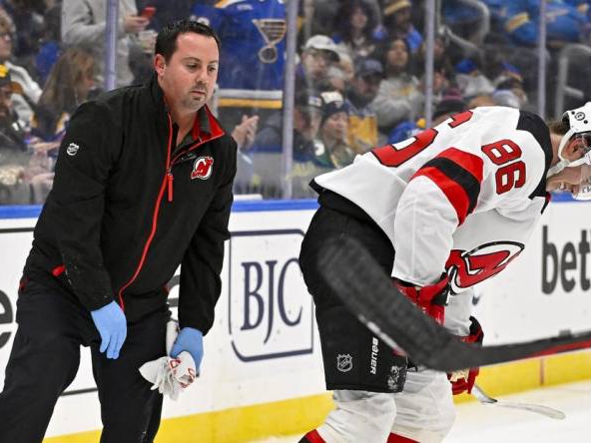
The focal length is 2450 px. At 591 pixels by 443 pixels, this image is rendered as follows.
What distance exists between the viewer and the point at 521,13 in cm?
1235

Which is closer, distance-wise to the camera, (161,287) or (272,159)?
(161,287)

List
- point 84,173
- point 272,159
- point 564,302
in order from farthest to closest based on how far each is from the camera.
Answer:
point 564,302
point 272,159
point 84,173

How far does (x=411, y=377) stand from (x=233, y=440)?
316 cm

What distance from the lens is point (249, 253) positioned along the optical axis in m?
9.22

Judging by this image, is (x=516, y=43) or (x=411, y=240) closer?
(x=411, y=240)

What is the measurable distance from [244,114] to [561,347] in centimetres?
577

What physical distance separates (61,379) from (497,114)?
1221 mm

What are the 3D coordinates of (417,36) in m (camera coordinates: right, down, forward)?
(0.57, -0.86, 11.38)

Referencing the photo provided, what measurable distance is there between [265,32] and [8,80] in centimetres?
209

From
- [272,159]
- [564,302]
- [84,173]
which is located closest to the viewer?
[84,173]

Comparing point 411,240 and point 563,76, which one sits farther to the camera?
point 563,76

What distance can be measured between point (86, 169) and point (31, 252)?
0.41 meters

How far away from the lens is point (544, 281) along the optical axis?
39.3 ft

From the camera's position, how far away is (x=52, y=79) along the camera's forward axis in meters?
8.24

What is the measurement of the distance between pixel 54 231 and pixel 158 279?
449 millimetres

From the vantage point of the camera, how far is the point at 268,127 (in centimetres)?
995

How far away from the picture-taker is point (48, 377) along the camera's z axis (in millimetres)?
5265

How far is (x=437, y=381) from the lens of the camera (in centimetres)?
609

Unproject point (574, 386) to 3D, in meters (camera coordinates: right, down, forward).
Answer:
(1.37, 0.81, 12.06)

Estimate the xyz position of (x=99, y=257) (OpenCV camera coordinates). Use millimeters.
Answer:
(-427, 79, 5339)

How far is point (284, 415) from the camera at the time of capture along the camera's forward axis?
9547mm

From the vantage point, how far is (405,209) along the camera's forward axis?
539cm
